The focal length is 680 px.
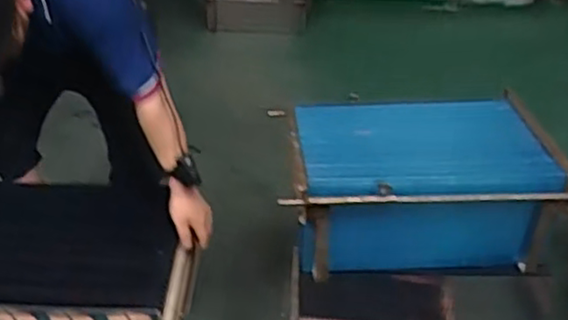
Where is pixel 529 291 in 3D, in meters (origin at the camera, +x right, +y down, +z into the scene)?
(0.545, 0.291, 1.506)

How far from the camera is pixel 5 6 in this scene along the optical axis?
1134 mm

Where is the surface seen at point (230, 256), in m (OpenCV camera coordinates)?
(-0.161, 0.290, 2.053)

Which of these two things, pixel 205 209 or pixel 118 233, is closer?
pixel 205 209

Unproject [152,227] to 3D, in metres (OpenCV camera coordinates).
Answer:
(-0.329, 0.169, 1.712)

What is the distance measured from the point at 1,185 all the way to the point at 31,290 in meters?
0.275

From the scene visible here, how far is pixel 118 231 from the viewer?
5.669 feet

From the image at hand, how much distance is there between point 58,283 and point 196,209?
466 mm

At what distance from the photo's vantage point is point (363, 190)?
1.261 meters

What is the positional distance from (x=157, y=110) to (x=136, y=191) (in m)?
0.395

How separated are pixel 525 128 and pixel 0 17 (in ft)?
3.350

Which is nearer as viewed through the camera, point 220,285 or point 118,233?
point 118,233

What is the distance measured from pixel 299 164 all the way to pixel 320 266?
0.695 ft

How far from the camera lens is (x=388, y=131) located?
1.422 m

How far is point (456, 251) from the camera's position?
4.454 ft

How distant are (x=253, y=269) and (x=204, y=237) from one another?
53.2cm

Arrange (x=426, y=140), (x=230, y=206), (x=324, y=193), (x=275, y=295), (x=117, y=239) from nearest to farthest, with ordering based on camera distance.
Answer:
(x=324, y=193) < (x=426, y=140) < (x=117, y=239) < (x=275, y=295) < (x=230, y=206)

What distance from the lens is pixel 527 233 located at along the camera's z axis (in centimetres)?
132.6

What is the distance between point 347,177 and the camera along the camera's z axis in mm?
1275

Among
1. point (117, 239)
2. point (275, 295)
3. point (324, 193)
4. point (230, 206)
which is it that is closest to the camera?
point (324, 193)

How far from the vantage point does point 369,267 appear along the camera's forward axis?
1395mm

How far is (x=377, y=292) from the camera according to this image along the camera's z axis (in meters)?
1.654

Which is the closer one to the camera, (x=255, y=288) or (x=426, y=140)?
(x=426, y=140)
